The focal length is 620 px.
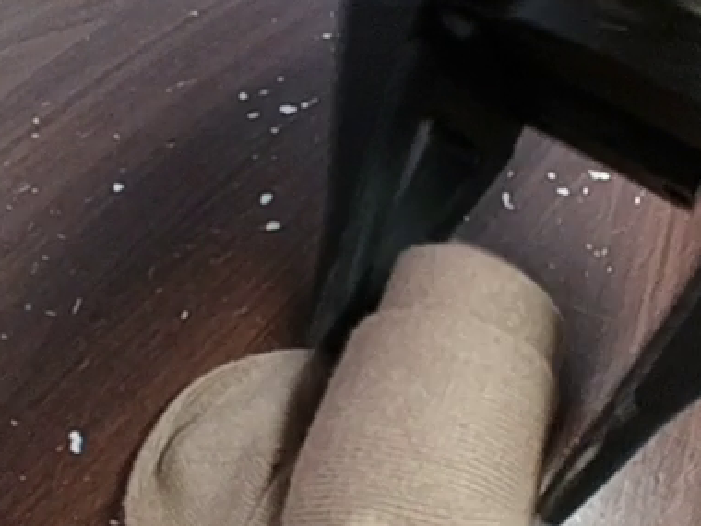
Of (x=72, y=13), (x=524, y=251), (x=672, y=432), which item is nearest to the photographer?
(x=672, y=432)

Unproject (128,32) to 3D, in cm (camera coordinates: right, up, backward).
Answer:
(-8.2, 8.3, -20.6)

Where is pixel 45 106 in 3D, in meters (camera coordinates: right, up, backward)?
(-0.097, 0.050, -0.177)

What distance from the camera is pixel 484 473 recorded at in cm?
8.8

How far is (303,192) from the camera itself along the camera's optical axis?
0.175 m

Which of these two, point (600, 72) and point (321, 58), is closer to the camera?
point (600, 72)

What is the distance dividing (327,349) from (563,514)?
0.061 m

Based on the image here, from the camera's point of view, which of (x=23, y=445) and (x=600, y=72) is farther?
(x=23, y=445)

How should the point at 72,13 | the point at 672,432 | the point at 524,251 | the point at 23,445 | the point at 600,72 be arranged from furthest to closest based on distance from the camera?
the point at 72,13
the point at 524,251
the point at 672,432
the point at 23,445
the point at 600,72

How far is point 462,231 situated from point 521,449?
0.305ft

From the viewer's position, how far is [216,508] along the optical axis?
11.0 centimetres

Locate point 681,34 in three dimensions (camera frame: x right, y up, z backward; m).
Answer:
(0.048, 0.035, -0.079)

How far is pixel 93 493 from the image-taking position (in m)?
0.115

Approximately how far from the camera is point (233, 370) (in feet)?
0.431

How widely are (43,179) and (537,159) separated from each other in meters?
0.158

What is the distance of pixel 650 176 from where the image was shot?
0.123 m

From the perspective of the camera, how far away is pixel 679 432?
0.150m

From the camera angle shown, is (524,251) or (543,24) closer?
(543,24)

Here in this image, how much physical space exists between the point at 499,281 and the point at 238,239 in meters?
0.077

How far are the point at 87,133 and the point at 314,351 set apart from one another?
10.0cm

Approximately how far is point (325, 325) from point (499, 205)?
0.270ft

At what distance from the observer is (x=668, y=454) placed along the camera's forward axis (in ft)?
0.476

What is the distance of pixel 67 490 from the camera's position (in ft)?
0.373
